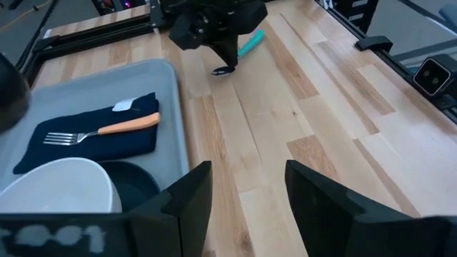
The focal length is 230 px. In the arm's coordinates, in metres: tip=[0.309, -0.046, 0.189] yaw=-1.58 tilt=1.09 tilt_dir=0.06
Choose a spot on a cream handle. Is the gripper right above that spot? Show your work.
Cream handle: at (146, 121)
Where the gripper would land: below the picture
Offset right in the picture ≈ -0.171 m
Offset up in the picture ≈ 0.208 m
Picture right, in the arm's axes = (cos(yaw), sin(yaw)) = (cos(-1.58), sin(-1.58)) = (-0.009, -1.000)
Picture up, in the arm's axes = (-sin(yaw), cos(yaw)) = (1.000, -0.009)
Move = offset right × picture right + offset up × picture up = -0.171 × (-0.009, -1.000) + 0.208 × (1.000, -0.009) = (0.210, 0.169) m
Goal = tip + move = (0.309, -0.046) + (0.210, 0.169) = (0.519, 0.123) m
Distance to move = √(0.210² + 0.169²) = 0.270 m
Lined up (within 0.02 m)? 0.270 ≥ 0.02, so no
